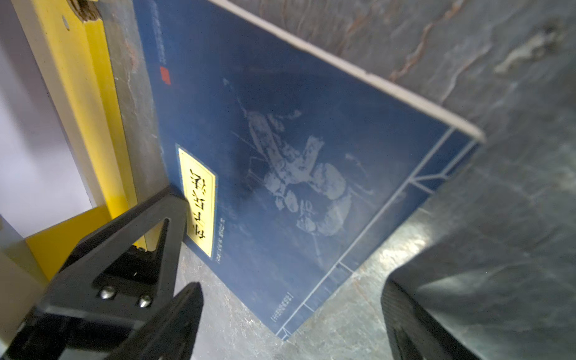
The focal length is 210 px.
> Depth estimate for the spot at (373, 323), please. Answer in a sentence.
The spot at (373, 323) has a depth from the camera of 11.2 cm.
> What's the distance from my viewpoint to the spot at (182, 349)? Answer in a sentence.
The range from the camera to the spot at (182, 349) is 8.3 cm.
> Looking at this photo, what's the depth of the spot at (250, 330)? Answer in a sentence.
The camera is separated from the spot at (250, 330) by 23.7 cm.
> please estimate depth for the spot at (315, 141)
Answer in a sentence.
The spot at (315, 141) sits 8.2 cm from the camera.
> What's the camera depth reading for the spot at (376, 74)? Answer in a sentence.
Looking through the camera, the spot at (376, 74) is about 6.4 cm away.
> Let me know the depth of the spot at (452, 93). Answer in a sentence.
From the lens, the spot at (452, 93) is about 5.6 cm away.
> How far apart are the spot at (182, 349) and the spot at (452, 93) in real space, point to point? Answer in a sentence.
In the real scene, the spot at (182, 349) and the spot at (452, 93) are separated by 12.2 cm, point to point.
